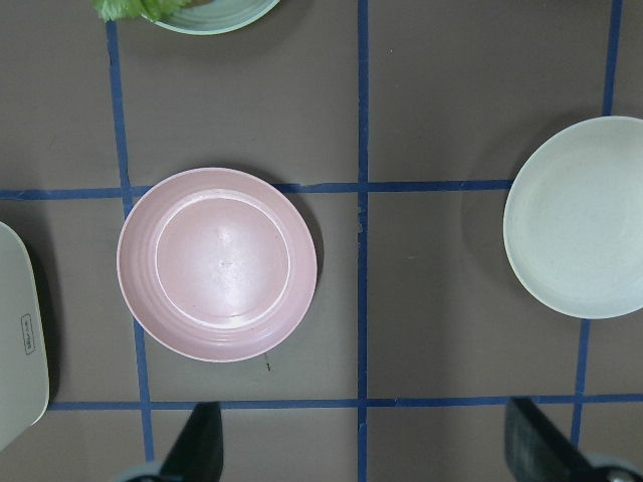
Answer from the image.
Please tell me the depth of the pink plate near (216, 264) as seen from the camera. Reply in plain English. Somewhere near 19.4 in.
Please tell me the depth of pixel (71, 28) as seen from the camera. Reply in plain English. Somewhere near 17.7 in.
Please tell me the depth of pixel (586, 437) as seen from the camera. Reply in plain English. Somewhere near 20.9 in.
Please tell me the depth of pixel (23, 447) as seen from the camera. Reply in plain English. Somewhere near 21.1 in.
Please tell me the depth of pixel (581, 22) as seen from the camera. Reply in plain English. Somewhere near 17.7 in.
